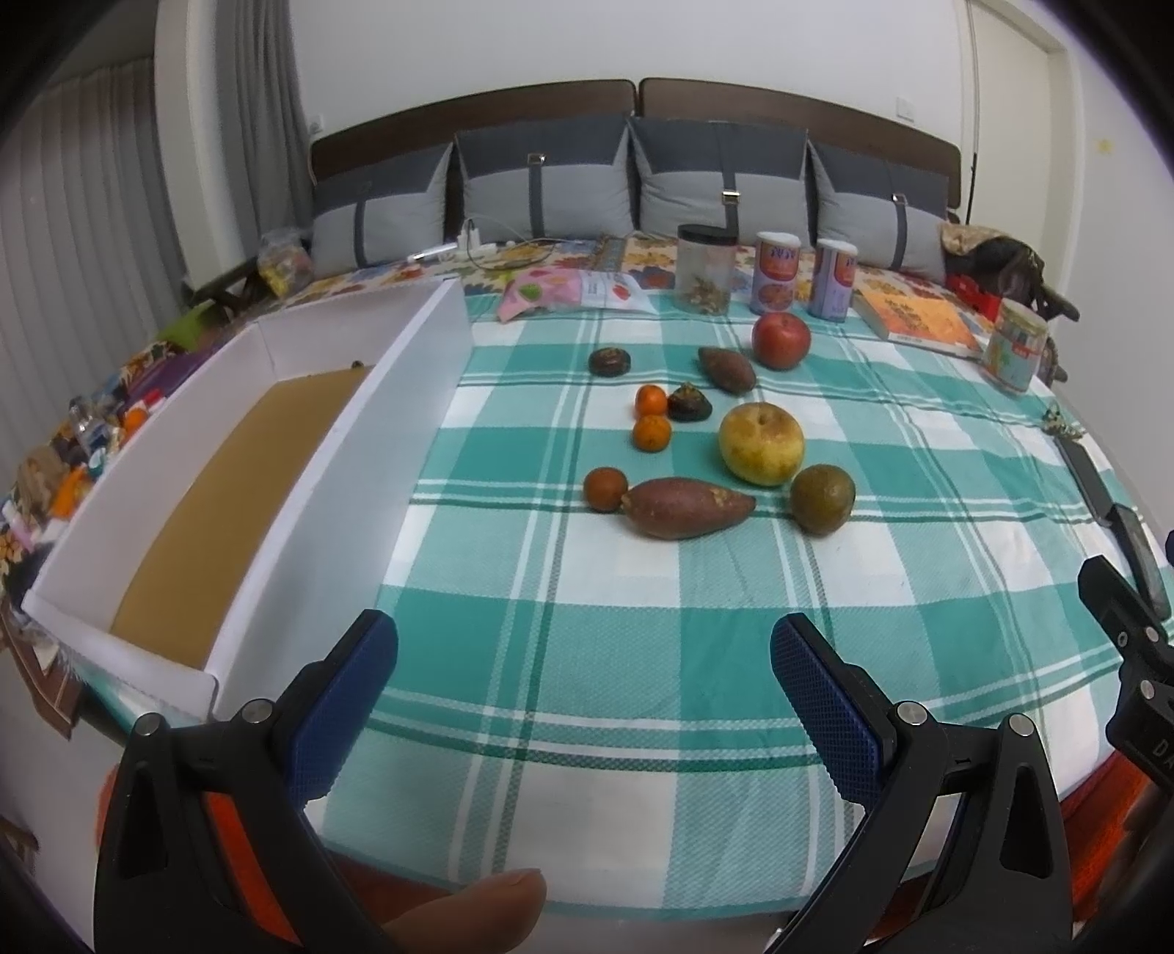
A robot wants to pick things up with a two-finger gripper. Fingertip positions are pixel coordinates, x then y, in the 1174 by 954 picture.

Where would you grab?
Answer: [[610, 452], [689, 426]]

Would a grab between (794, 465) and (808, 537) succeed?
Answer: No

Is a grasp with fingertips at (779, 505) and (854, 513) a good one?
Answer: Yes

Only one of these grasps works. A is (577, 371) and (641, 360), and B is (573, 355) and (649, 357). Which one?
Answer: A

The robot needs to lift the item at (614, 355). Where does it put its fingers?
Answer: [[570, 367], [649, 367]]

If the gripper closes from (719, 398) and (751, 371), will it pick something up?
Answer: Yes

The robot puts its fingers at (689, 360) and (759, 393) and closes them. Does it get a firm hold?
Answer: Yes

